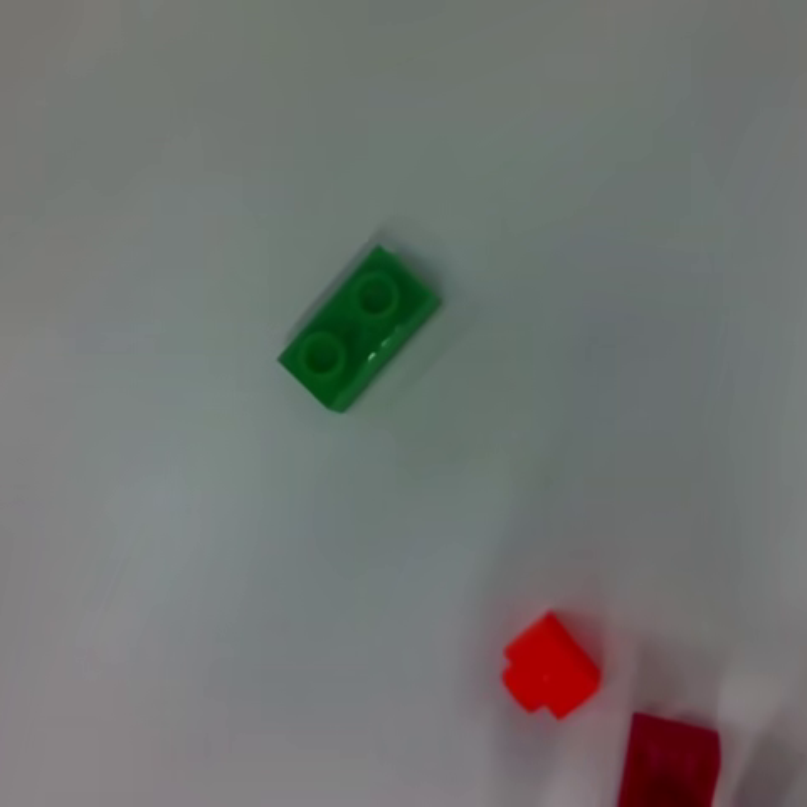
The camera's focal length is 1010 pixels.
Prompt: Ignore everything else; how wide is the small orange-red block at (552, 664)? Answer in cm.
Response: approx. 1.7cm

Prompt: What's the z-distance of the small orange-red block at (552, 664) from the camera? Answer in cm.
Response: approx. 19.7cm

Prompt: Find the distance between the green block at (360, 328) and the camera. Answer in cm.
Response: approx. 21.3cm

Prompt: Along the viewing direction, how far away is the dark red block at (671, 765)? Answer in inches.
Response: approx. 7.5in

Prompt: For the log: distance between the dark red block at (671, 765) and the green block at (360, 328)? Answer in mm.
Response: approx. 104mm

